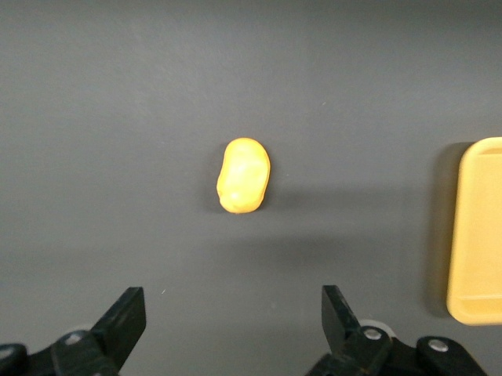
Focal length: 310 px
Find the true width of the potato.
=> Approximately 0.059 m
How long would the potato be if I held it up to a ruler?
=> Approximately 0.092 m
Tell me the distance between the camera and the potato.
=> Approximately 0.360 m
